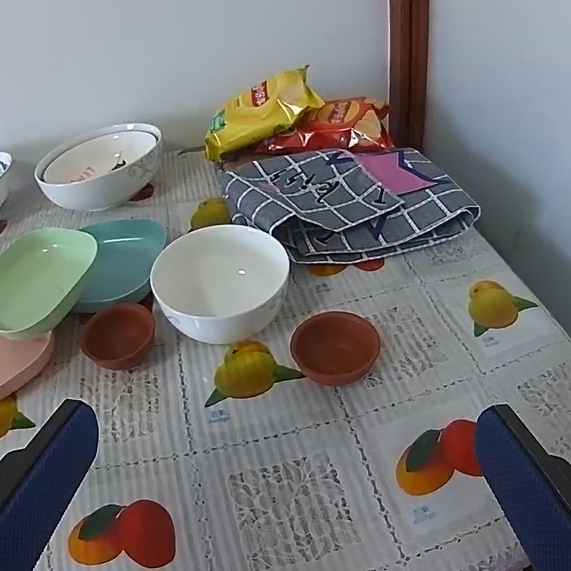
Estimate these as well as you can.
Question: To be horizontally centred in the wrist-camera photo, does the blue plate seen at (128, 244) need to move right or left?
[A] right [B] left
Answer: [A]

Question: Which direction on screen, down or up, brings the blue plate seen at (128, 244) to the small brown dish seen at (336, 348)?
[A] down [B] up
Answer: [A]

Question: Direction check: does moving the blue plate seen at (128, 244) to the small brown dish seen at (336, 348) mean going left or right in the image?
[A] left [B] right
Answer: [B]

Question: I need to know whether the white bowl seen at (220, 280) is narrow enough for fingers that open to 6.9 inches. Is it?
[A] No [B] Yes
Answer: [B]

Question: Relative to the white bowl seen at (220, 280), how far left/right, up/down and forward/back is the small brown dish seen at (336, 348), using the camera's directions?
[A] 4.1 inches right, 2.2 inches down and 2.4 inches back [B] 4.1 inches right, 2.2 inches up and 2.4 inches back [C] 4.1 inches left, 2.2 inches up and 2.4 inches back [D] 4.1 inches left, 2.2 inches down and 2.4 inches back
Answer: [A]

